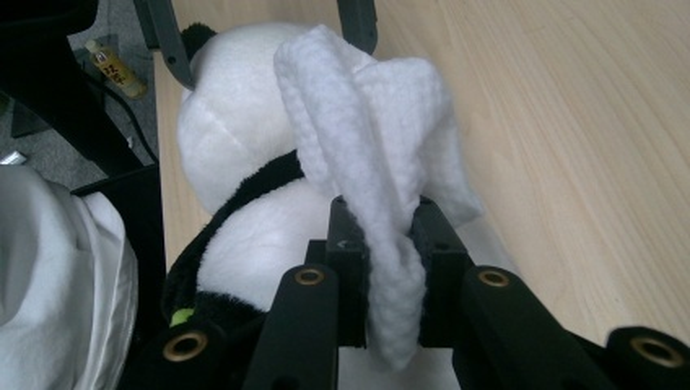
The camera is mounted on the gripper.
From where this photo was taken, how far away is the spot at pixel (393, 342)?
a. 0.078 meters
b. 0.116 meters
a. 0.078 meters
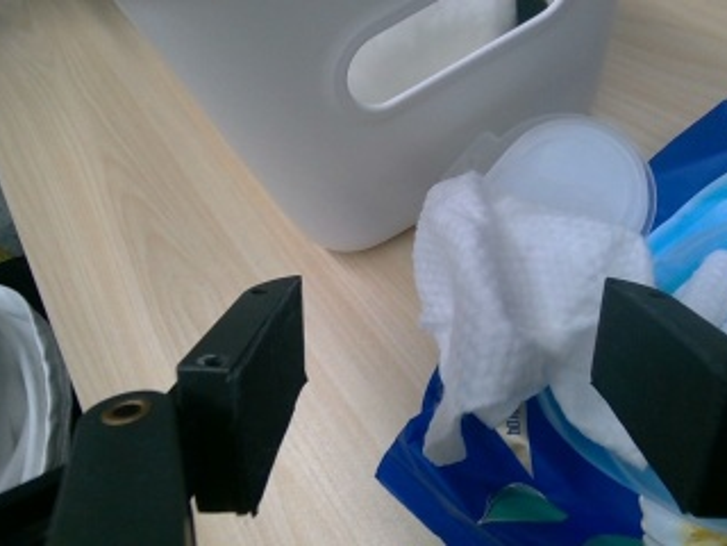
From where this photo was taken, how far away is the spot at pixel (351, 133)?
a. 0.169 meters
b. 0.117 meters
a. 0.169 meters
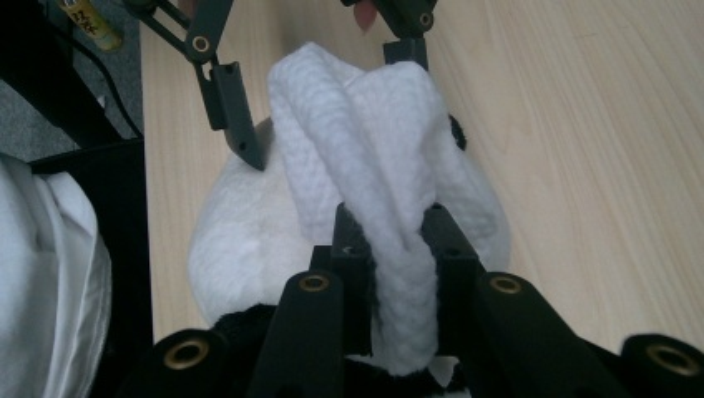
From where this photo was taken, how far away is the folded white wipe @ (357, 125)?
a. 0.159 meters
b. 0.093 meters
b. 0.093 meters
